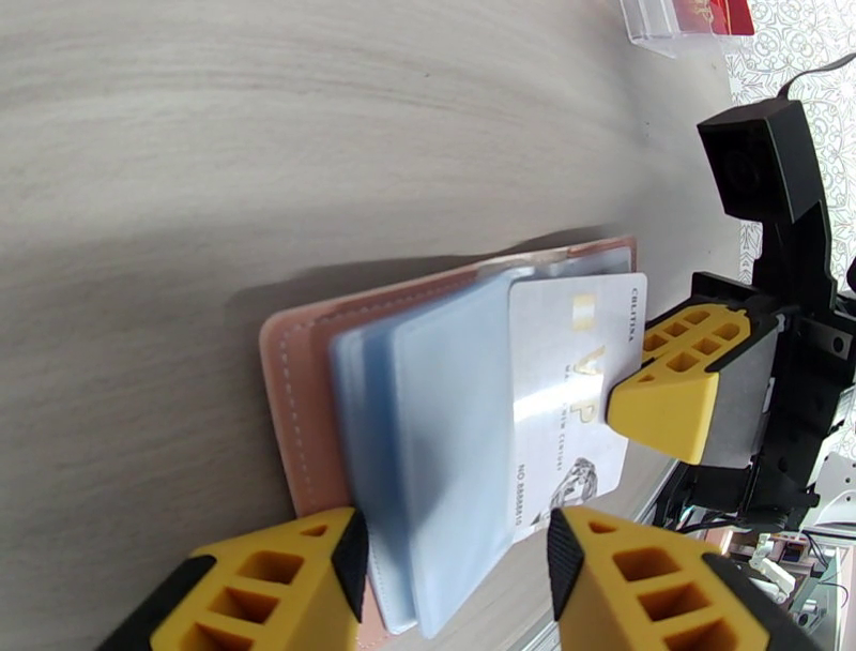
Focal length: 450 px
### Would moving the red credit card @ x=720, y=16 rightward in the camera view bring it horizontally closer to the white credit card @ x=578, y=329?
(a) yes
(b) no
b

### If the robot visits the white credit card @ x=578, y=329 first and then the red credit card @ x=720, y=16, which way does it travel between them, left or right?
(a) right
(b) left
a

